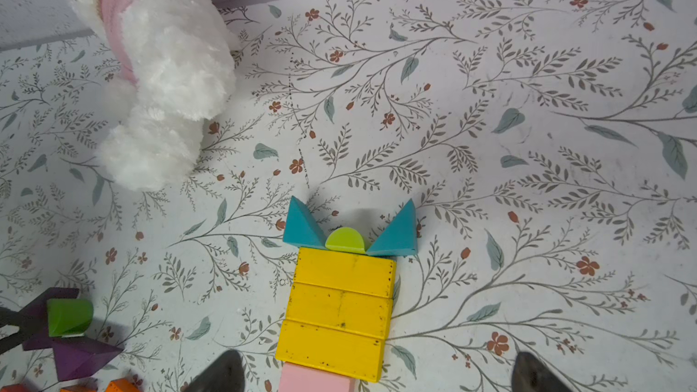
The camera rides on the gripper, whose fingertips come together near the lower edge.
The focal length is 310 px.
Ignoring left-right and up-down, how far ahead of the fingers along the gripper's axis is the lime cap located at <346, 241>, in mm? 157mm.
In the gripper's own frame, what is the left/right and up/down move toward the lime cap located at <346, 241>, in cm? Left 2.9cm, down 6.2cm.
